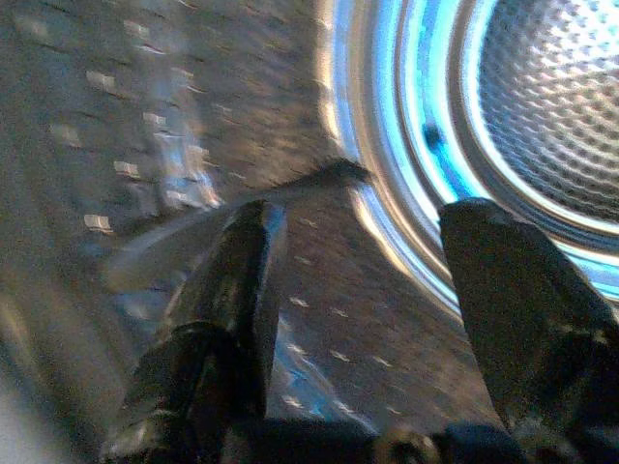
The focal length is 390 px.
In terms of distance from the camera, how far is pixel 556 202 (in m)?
0.42

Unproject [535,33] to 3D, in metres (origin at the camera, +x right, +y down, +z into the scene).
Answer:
(0.223, -0.192, 0.387)

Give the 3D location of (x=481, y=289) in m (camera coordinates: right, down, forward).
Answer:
(0.035, 0.013, 0.080)

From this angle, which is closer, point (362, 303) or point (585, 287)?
point (585, 287)

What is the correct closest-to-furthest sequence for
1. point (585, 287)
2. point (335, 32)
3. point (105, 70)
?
point (585, 287)
point (105, 70)
point (335, 32)

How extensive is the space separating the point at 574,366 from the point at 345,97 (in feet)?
1.37

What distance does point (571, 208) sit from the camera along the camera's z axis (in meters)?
0.41

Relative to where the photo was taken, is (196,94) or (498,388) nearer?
(498,388)

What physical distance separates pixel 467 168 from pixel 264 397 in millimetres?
441

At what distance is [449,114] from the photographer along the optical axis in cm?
44.6

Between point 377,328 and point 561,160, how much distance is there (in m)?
0.26

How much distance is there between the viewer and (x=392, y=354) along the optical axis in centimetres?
36.6

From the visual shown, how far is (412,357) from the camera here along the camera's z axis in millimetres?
361

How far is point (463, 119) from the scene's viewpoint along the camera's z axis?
442mm

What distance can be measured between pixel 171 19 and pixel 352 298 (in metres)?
0.29

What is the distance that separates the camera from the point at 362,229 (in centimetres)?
42.5

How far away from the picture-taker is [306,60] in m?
0.41

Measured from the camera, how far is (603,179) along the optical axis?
0.39m

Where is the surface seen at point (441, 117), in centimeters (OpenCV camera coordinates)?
(15.1, -12.6, 44.9)

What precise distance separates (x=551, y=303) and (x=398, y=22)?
17.24 inches

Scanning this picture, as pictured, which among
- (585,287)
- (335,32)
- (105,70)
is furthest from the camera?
(335,32)

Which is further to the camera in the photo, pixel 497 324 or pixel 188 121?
pixel 188 121

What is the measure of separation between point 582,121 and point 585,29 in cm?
8.4
